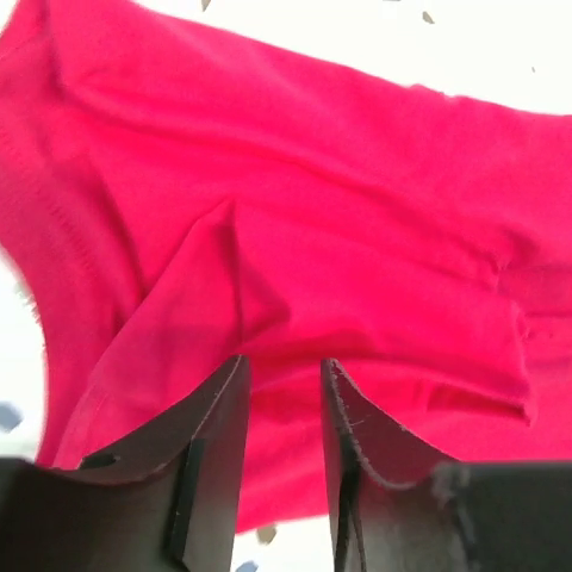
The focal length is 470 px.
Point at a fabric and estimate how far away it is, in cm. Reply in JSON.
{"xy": [201, 196], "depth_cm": 18.9}
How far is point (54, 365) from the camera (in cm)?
19.0
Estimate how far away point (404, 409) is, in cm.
23.3
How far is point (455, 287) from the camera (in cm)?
23.1
